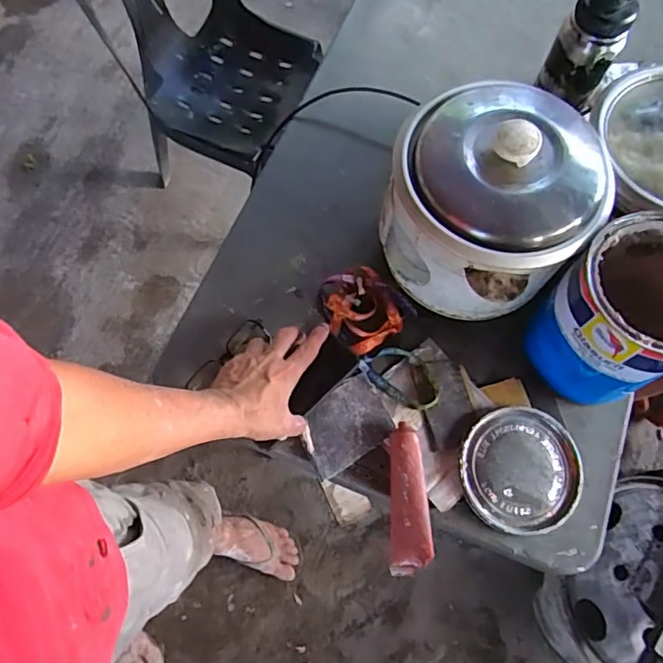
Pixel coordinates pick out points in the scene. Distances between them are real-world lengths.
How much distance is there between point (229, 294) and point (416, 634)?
39.76 inches

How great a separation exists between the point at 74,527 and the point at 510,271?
0.488 m

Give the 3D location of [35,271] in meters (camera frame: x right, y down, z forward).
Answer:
(-0.823, -0.168, 1.502)

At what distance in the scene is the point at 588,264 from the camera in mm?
573

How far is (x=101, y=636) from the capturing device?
45.2cm

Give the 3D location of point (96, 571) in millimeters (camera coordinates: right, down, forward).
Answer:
(-201, 205, 461)

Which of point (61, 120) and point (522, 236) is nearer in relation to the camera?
point (522, 236)

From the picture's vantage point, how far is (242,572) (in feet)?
4.179

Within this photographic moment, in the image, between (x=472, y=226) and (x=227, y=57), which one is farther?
(x=227, y=57)

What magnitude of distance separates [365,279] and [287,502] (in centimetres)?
79.1

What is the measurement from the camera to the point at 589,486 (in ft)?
2.278

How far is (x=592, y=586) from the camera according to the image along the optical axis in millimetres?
1186

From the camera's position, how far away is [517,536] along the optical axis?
66.2 centimetres

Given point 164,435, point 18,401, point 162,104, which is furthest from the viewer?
point 162,104

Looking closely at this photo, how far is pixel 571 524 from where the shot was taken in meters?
0.673

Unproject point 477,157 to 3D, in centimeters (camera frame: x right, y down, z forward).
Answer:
(16.1, -19.2, 59.5)

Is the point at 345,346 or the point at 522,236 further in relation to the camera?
the point at 345,346

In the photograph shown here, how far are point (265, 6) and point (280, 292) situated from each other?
163.7 cm

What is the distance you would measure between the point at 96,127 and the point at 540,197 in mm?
1501

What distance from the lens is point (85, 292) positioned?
1501mm

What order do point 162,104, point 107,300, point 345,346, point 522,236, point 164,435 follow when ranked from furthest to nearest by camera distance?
point 107,300 → point 162,104 → point 345,346 → point 522,236 → point 164,435

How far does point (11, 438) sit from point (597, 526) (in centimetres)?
67.1

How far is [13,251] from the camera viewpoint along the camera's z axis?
1.508m
